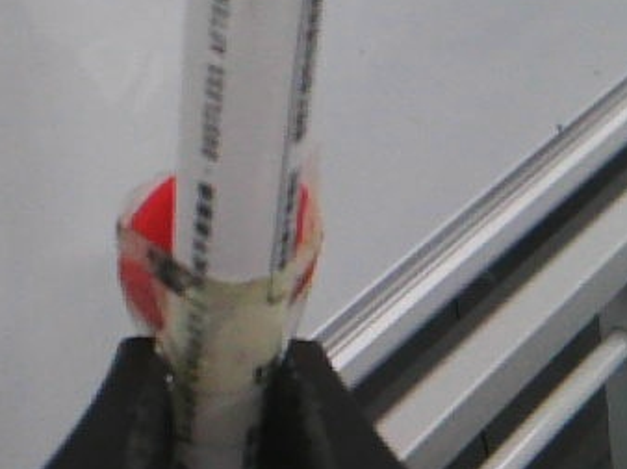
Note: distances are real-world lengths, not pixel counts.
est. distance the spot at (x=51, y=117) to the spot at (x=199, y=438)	6 centimetres
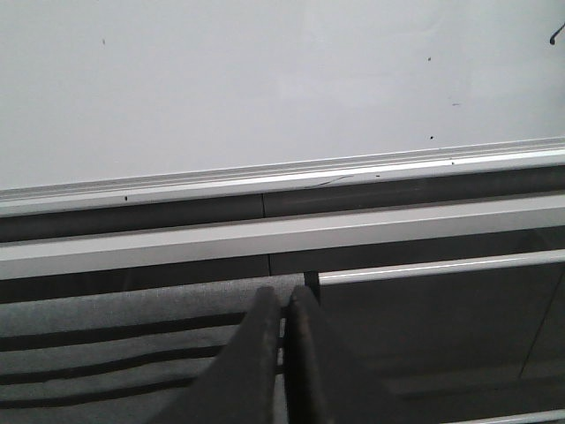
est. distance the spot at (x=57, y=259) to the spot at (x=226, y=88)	17 centimetres
